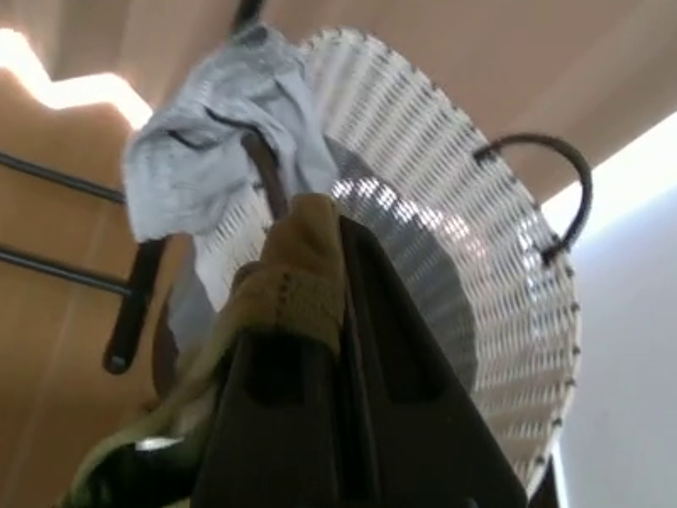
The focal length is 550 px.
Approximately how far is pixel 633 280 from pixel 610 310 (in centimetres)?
5.7

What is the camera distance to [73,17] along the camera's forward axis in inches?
30.23

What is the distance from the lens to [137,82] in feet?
2.871

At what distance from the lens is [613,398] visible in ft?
2.744

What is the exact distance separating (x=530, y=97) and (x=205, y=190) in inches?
27.75

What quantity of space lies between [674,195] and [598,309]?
0.201 metres

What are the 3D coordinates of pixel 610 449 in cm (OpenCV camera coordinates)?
(38.4, 27.8, 81.7)

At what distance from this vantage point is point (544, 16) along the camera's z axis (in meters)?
0.850

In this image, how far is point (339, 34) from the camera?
580 mm

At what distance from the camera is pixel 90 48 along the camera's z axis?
2.634ft

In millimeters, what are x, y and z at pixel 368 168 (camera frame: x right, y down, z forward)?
(34, -100, 648)

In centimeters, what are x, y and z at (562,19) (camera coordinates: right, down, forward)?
(33.0, -34.7, 84.3)

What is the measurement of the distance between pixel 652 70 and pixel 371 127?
1.698 ft

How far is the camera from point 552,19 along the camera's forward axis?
0.847 metres

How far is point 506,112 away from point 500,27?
6.05 inches

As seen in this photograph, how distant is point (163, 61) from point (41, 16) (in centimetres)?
18.7

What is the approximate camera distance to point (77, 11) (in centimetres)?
76.0

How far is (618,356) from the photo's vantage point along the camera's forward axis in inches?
33.67
